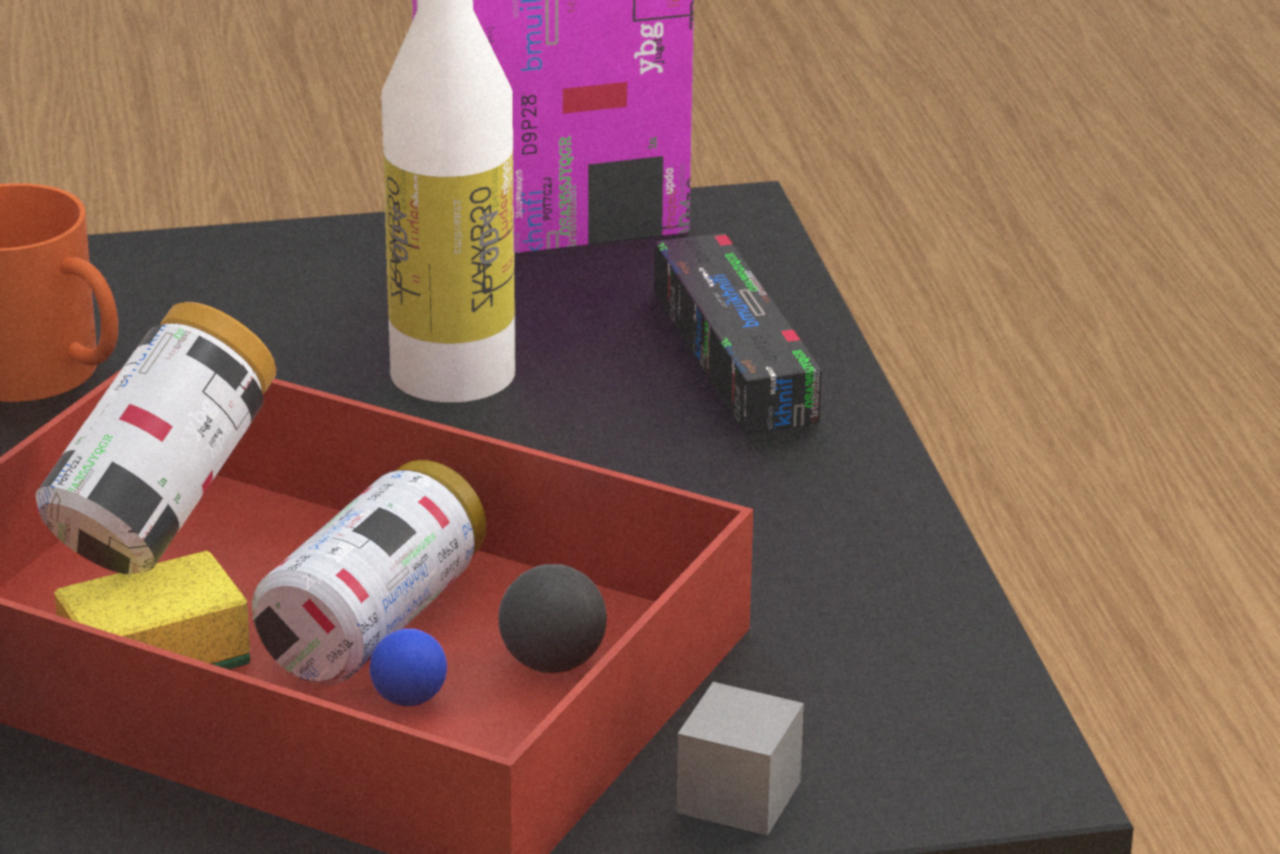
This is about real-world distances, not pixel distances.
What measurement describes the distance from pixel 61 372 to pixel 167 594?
310 millimetres

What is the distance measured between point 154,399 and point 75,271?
0.263 m

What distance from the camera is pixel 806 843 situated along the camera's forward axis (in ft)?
5.163

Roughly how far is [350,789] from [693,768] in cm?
16.7

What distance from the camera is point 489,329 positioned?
76.15 inches

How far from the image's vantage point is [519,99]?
206.8cm

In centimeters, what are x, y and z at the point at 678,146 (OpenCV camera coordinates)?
(2.5, -18.3, 211.7)

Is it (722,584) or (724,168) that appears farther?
(724,168)

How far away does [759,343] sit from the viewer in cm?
193.9

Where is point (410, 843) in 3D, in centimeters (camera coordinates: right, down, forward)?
(-11.0, 20.0, 155.4)

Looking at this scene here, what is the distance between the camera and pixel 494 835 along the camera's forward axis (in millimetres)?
1525

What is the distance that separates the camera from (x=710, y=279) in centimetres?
201.1

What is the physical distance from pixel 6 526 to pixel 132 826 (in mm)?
242

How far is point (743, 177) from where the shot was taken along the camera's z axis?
4104 millimetres

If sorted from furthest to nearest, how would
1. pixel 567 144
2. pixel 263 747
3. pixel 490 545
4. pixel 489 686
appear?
pixel 567 144 → pixel 490 545 → pixel 489 686 → pixel 263 747

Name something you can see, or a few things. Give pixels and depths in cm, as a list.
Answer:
- mug (48,295): 191.9 cm
- jar (157,439): 166.5 cm

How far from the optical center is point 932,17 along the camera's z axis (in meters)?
4.565

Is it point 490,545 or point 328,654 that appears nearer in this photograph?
point 328,654
